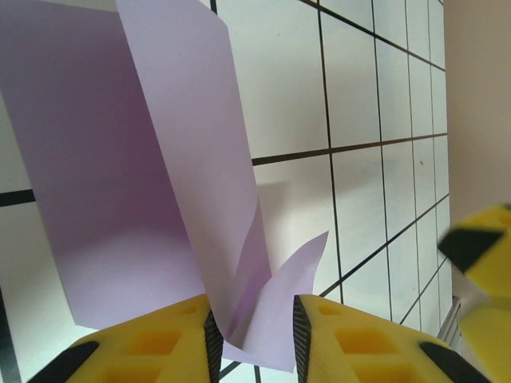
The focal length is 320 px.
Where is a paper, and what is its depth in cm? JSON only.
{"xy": [120, 159], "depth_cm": 11.6}
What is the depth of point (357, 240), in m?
0.265
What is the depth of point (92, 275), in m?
0.110
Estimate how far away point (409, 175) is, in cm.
37.0
